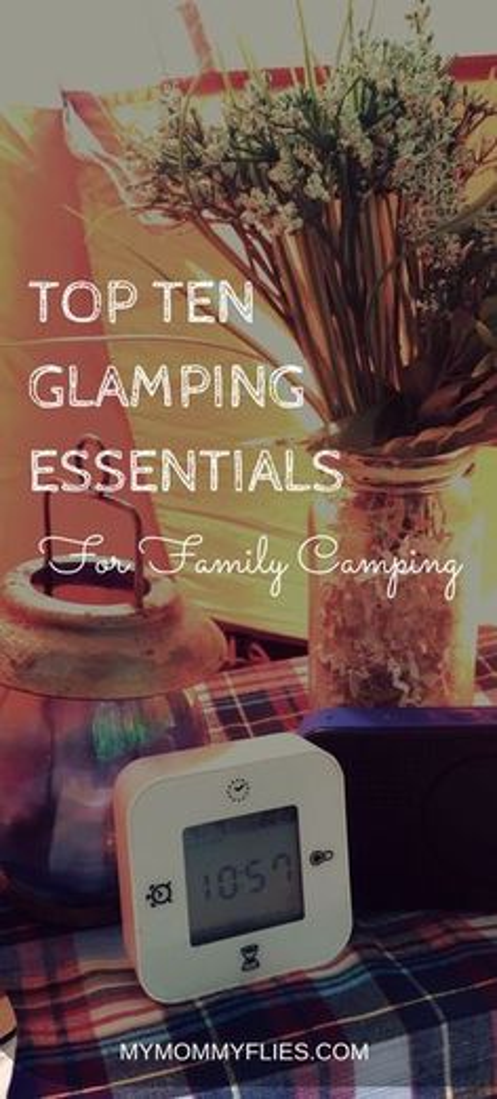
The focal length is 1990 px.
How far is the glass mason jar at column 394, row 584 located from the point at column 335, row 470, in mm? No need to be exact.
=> It comes to 65mm.
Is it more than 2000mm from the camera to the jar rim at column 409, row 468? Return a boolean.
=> False
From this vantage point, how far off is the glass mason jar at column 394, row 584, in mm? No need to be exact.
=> It's about 999mm away.
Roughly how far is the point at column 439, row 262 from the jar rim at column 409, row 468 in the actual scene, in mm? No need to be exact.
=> approx 104mm
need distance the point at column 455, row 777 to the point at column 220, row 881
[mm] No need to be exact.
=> Roughly 126mm in a straight line.
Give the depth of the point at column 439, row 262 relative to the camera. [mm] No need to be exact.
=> About 941mm.
